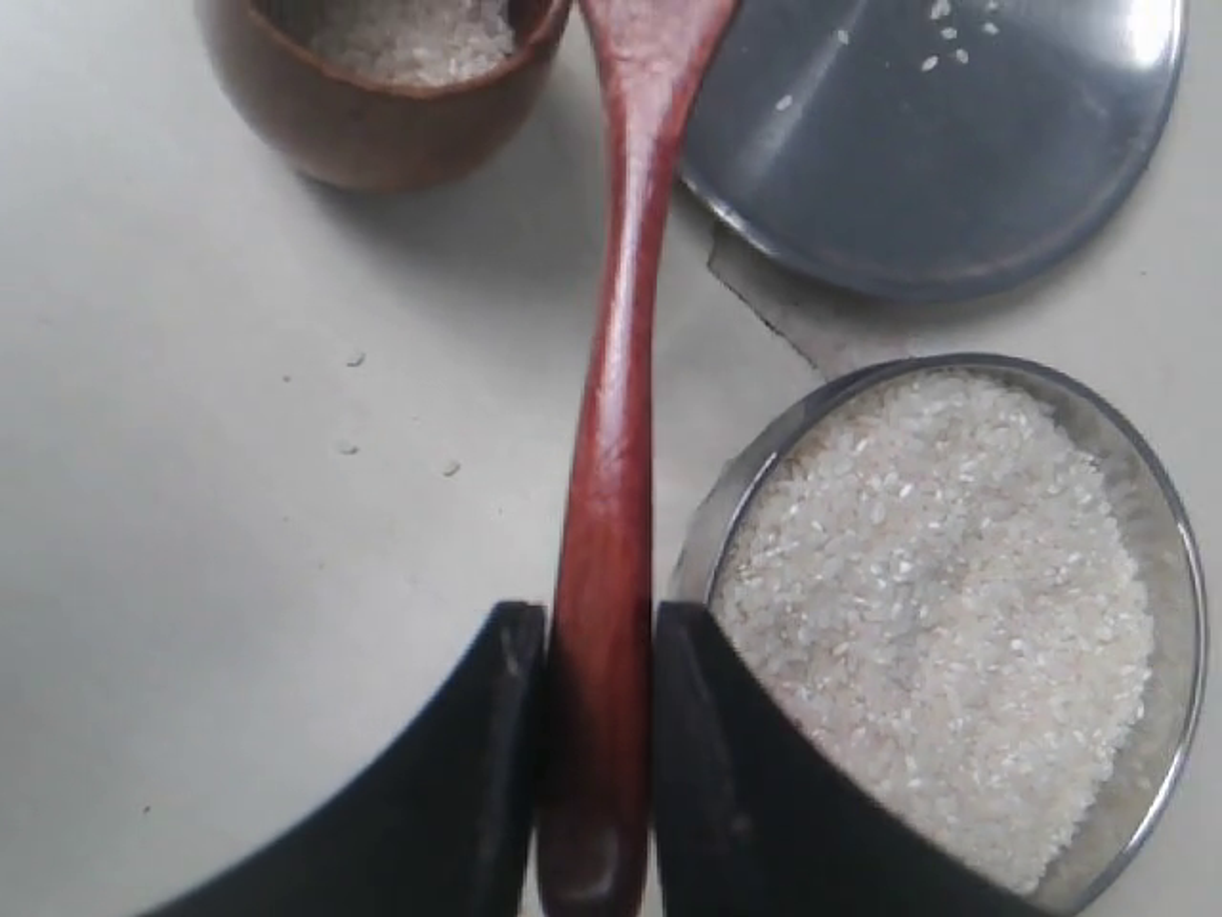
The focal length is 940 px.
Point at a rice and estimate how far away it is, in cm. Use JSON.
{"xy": [930, 593], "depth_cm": 23.7}
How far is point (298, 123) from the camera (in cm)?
18.4
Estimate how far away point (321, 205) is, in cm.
23.7
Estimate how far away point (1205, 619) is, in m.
0.236
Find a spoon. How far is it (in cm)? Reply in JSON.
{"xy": [655, 46], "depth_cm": 13.0}
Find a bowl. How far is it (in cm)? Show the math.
Location: (358, 134)
Endpoints: (228, 96), (537, 96)
Span in pixels = 537 - 228 = 309 px
Actual span: about 6.3 cm
Distance = focal length * actual span / span in pixels = 940 * 6.3 / 309 = 19.2 cm
